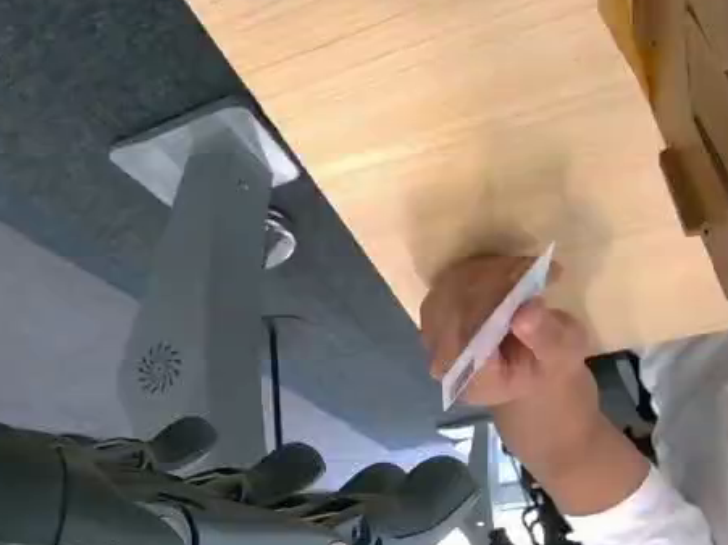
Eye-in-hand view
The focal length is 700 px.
[request] What's the camera's distance to the spot at pixel column 325, row 289?
A: 4.11 m B: 7.68 m C: 1.18 m D: 2.20 m
[reply] D
[request] Which sits in front relative to the camera, the spot at pixel column 41, row 199 or the spot at pixel column 491, row 186?
A: the spot at pixel column 41, row 199 B: the spot at pixel column 491, row 186
[reply] B
[request] Which lies at a shorter distance from the camera: the spot at pixel column 725, row 5 or the spot at pixel column 478, row 428?
A: the spot at pixel column 478, row 428 B: the spot at pixel column 725, row 5
[reply] B
[request] Could you estimate how far the spot at pixel column 126, row 310 is from the camera?
A: 2.16 m B: 1.24 m C: 3.76 m D: 6.53 m
[reply] A
[request] From where this photo was taken, how far away is the spot at pixel column 97, row 183?
A: 3.25 m B: 1.55 m
[reply] B
[request] Can you measure the spot at pixel column 478, row 428 to the spot at pixel column 41, row 199?
A: 1.94 m B: 4.36 m C: 1.30 m D: 2.91 m
[reply] D
